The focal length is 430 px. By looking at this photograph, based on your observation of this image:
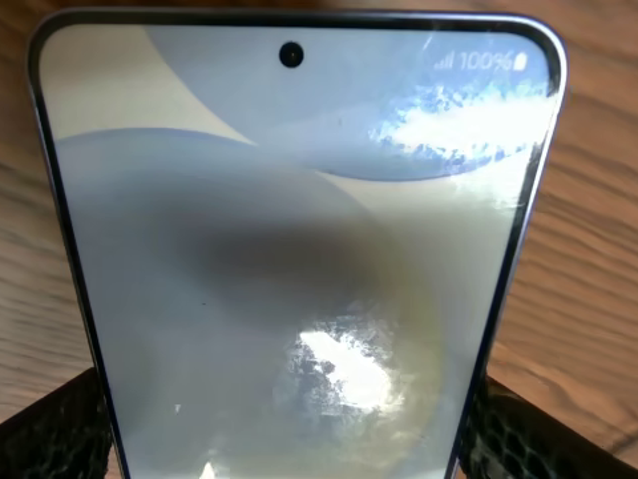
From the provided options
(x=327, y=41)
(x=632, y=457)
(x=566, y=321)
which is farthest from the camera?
(x=632, y=457)

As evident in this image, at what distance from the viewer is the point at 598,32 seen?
4.67 inches

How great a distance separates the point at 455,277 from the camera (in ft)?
0.250

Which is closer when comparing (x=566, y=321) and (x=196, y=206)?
(x=196, y=206)

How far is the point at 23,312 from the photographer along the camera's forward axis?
10.6 cm

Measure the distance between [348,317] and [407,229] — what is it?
0.062ft

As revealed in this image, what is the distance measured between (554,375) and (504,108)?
17.5 centimetres

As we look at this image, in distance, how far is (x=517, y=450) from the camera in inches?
2.97

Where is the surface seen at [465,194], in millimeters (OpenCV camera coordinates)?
(23, -7, 70)

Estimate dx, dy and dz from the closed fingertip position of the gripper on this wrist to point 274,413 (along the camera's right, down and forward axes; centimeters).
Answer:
(-0.3, 0.1, -0.8)

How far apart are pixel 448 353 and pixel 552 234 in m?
0.092

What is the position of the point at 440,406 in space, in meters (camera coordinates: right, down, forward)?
(0.024, 0.033, 0.087)

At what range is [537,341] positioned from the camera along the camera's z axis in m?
0.181

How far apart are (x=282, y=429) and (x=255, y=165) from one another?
0.182 feet

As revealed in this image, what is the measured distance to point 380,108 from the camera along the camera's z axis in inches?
2.48

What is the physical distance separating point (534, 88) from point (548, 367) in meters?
0.167

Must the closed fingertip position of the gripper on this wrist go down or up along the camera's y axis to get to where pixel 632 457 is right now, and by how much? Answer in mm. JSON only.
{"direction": "down", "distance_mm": 100}

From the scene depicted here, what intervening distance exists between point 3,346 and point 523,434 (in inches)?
4.86

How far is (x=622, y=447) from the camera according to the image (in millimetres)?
263

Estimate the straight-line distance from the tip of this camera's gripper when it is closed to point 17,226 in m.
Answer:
0.074

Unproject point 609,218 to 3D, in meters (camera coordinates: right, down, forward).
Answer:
(0.102, -0.007, 0.157)

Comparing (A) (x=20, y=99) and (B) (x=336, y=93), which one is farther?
(A) (x=20, y=99)

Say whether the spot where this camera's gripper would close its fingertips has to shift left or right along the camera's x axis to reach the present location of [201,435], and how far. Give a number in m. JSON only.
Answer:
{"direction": "left", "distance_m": 0.018}

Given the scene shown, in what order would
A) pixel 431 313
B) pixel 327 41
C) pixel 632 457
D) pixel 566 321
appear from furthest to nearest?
pixel 632 457 > pixel 566 321 > pixel 431 313 > pixel 327 41

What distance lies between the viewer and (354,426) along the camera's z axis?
0.089m

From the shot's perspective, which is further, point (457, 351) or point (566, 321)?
point (566, 321)

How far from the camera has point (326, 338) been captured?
80mm
